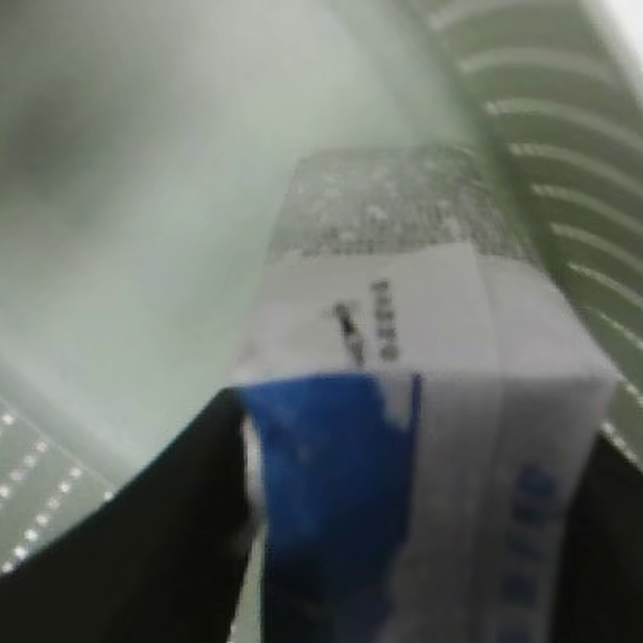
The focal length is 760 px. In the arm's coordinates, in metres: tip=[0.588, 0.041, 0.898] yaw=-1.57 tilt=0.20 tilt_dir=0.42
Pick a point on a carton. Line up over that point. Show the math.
Carton: at (404, 411)
Spot straight below the gripper: (383, 449)
Gap right in the image ≈ 0.005 m
Gap up in the image ≈ 0.021 m
Image right, in the arm's axes = (cos(yaw), sin(yaw)) = (cos(-1.57), sin(-1.57)) = (0.001, -1.000)
Image up, in the arm's axes = (-sin(yaw), cos(yaw)) = (1.000, 0.001)
Move = gap right × image right + gap up × image up = 0.005 × (0.001, -1.000) + 0.021 × (1.000, 0.001) = (0.021, -0.005) m
New position = tip + move = (0.588, 0.041) + (0.021, -0.005) = (0.609, 0.036) m
Length of the move = √(0.021² + (-0.005)²) = 0.022 m
Lined up already (within 0.02 m)? 0.022 ≥ 0.02, so no
